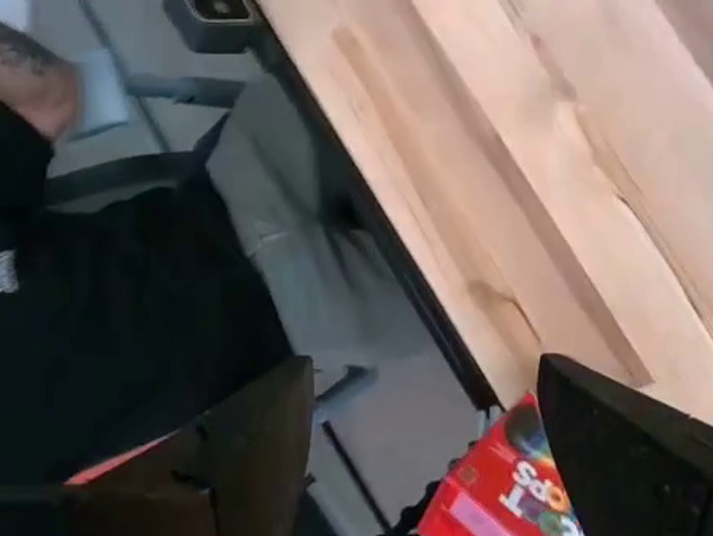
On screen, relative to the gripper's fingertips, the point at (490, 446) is lower.
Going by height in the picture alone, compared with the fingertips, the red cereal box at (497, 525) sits lower.
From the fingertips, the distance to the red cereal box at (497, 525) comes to 112 millimeters.
